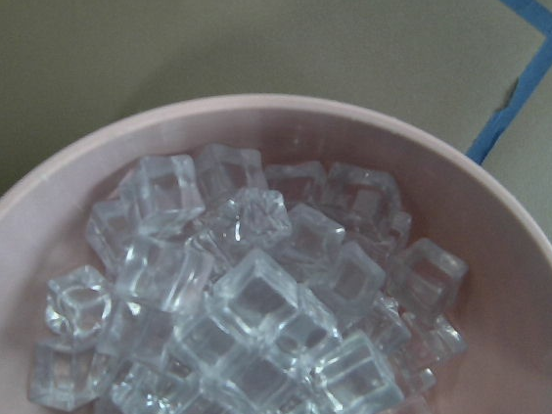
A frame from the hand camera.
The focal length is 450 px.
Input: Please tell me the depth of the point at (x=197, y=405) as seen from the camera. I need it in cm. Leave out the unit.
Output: 17
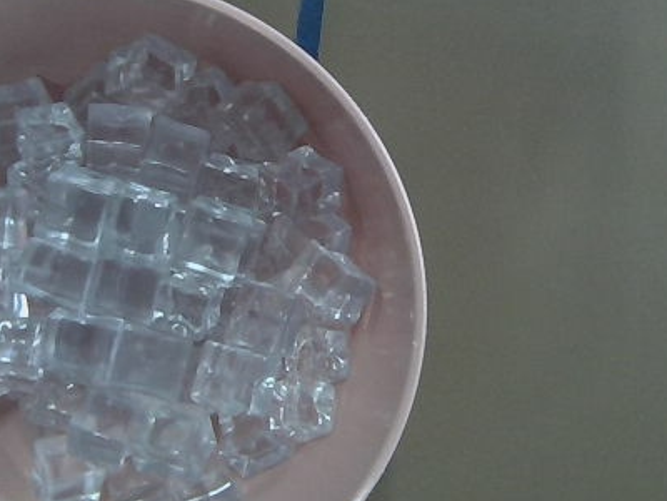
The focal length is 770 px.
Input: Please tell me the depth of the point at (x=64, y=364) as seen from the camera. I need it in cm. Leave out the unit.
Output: 28
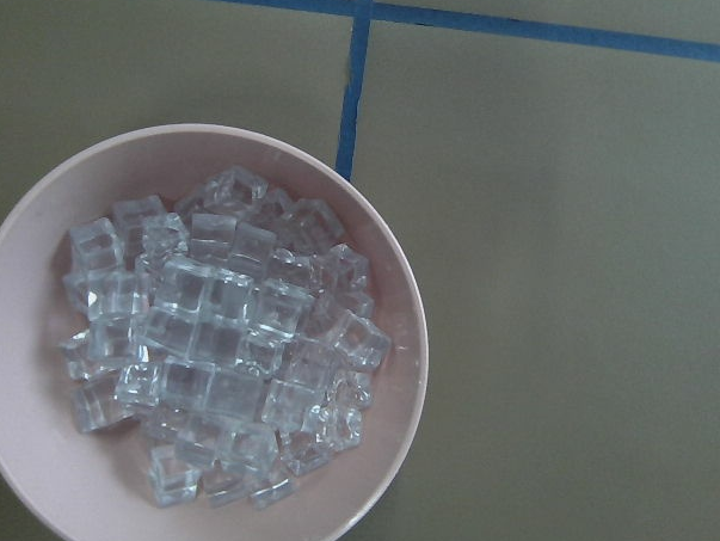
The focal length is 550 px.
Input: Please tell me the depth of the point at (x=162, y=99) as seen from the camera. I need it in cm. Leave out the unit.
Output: 33
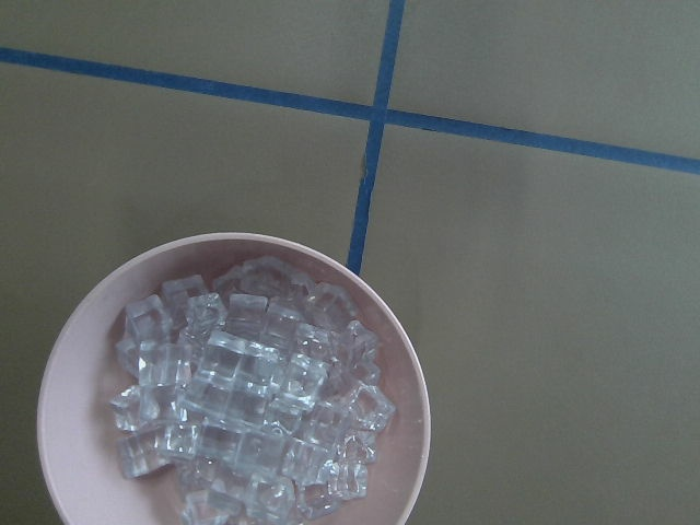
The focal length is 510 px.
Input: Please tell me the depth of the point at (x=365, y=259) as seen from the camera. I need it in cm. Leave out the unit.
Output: 35
